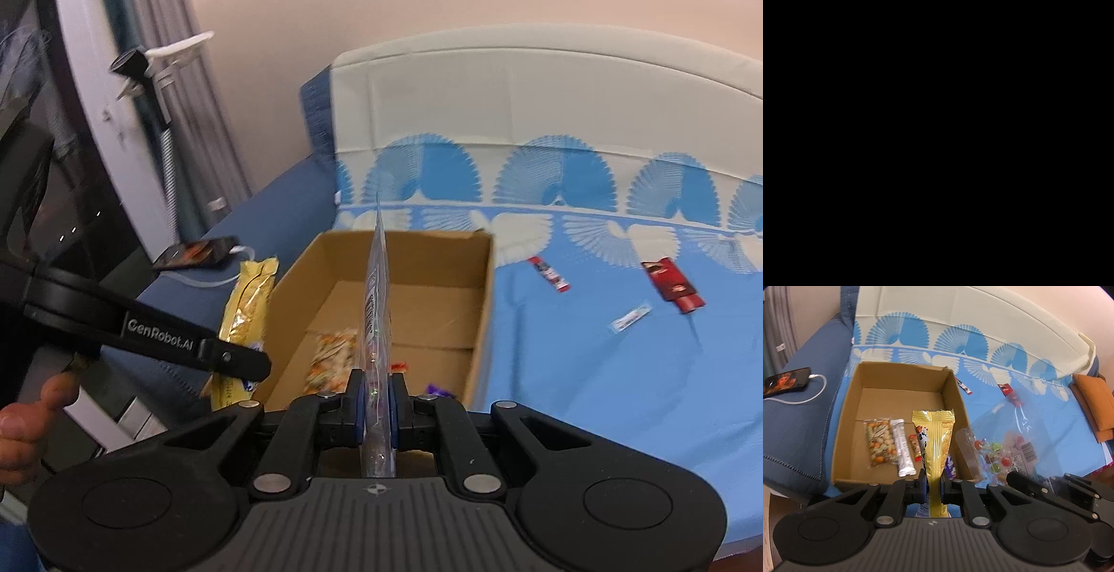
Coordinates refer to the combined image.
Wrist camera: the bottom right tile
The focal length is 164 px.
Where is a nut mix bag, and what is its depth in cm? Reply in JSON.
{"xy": [880, 443], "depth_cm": 36.9}
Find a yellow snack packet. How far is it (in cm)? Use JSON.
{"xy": [937, 444], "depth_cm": 13.5}
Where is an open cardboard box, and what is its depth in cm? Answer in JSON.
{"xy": [903, 374], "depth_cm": 45.8}
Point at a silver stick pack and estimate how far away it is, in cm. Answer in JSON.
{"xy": [903, 449], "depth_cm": 39.1}
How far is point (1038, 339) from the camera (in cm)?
67.2
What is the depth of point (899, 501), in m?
0.073
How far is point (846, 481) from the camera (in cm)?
23.4
